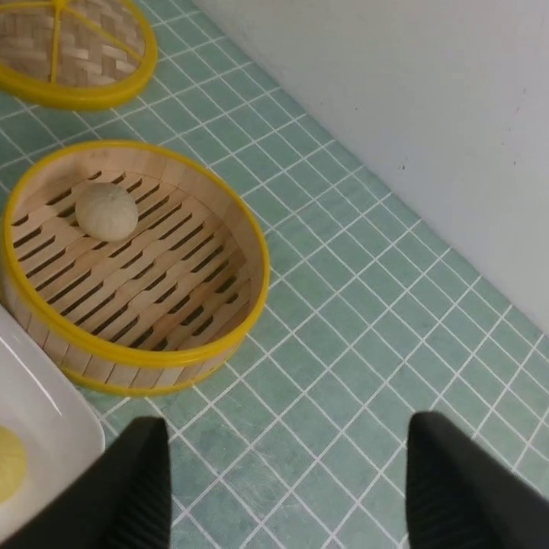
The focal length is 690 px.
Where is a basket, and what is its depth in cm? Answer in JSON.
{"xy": [138, 307], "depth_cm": 58.4}
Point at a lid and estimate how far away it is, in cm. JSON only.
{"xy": [80, 71], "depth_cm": 73.0}
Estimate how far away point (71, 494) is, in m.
0.090
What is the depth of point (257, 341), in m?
0.648
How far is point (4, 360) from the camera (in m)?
0.530
